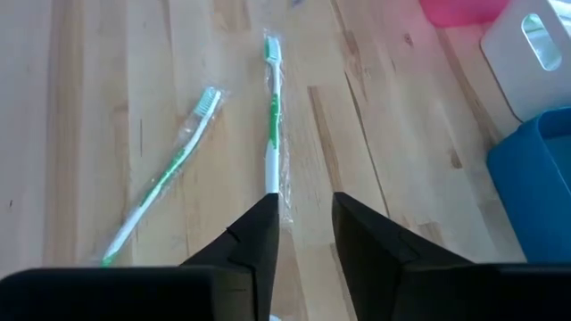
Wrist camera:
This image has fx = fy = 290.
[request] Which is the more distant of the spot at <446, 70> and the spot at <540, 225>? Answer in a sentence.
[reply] The spot at <446, 70>, it's more distant.
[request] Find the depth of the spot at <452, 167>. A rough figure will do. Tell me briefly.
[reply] Looks like 28 cm.
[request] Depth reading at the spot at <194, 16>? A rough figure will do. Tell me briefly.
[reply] Looks like 32 cm.
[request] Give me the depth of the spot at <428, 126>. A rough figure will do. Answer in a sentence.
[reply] It's roughly 29 cm from the lens.
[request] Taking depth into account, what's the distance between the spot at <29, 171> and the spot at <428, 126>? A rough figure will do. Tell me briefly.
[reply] Somewhere around 37 cm.
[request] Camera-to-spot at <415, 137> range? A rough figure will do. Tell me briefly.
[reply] Somewhere near 29 cm.
